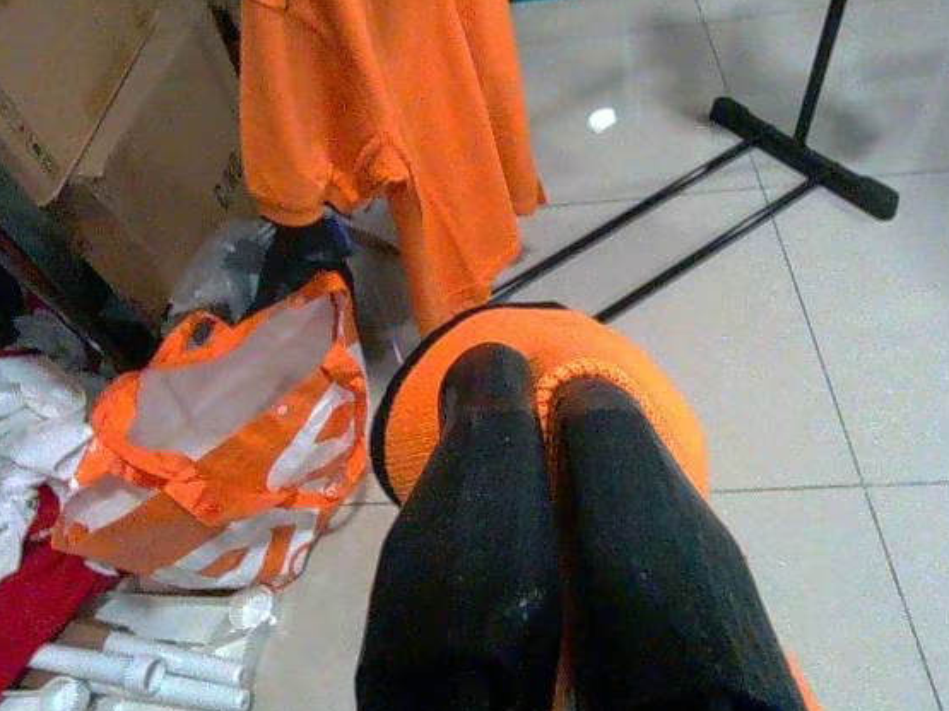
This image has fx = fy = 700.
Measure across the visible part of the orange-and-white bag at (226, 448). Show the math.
Actual size ≈ 32.2 cm
Opposite edges: (181, 585), (274, 307)
Size in the image = sqrt((274 - 181)^2 + (585 - 307)^2) = 293 px
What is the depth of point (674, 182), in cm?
111.3
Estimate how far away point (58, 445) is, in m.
0.873
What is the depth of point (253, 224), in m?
1.084
